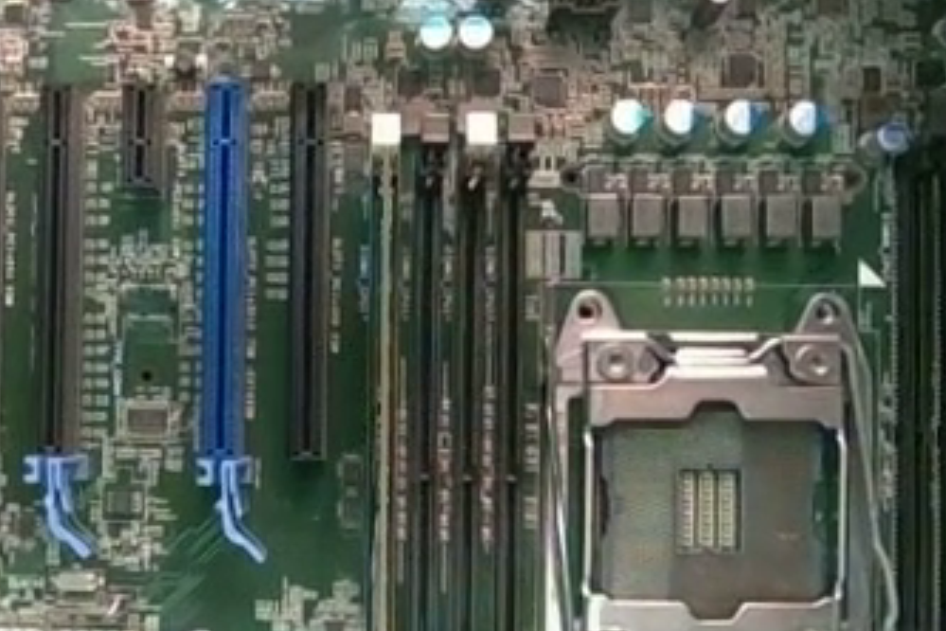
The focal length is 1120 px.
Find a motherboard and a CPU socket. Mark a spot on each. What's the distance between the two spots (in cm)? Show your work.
Motherboard: at (487, 368), depth ~ 27.2 cm
CPU socket: at (705, 532), depth ~ 26.6 cm
Offset across the image ~ 6.5 cm
Depth offset = 27.2 - 26.6 = 0.6 cm
Straight-line distance = sqrt(offset across the image**2 + depth offset**2) = sqrt(6.5**2 + 0.6**2) = 6.5 cm
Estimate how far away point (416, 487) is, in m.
0.272
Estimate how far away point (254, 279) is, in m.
0.278
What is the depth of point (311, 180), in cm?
27.1
